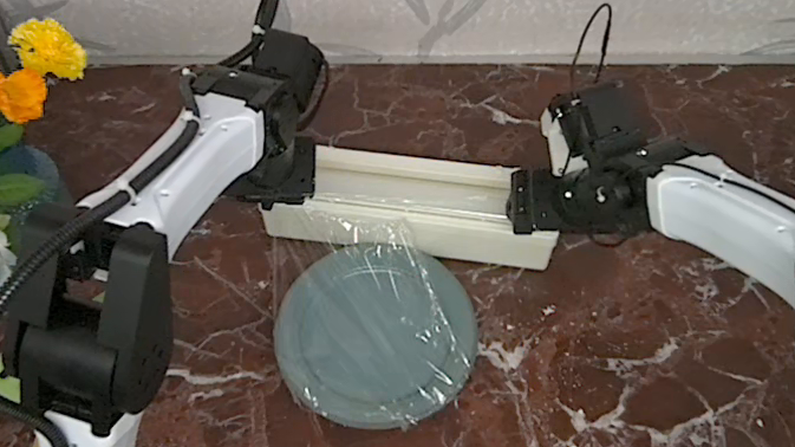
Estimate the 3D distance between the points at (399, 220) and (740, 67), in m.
0.594
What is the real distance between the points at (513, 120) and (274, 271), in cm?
38.1
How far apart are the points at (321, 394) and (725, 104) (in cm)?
68.0
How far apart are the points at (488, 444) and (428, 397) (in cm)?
7.7
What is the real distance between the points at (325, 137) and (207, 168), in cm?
50.0
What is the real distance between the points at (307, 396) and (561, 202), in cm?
32.7
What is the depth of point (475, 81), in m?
1.216
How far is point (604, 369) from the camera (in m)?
0.939
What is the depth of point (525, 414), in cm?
90.9
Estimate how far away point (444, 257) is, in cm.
100.5
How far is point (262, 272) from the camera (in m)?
1.020
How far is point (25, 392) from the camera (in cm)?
56.9
